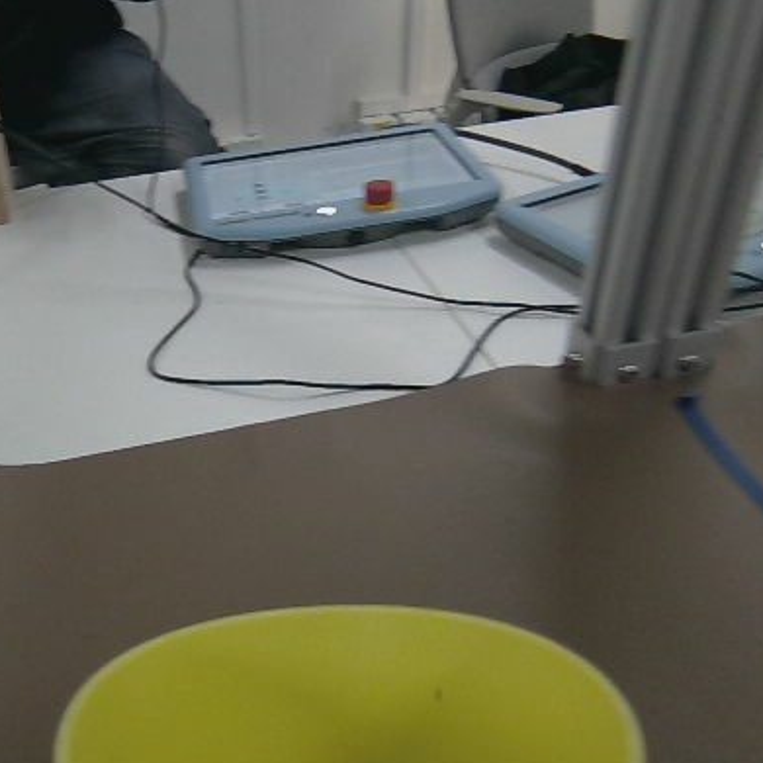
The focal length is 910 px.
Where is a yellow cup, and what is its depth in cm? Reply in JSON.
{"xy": [312, 738], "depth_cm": 13.4}
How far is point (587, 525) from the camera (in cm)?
37.3
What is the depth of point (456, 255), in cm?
79.7
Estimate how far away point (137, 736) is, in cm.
12.6
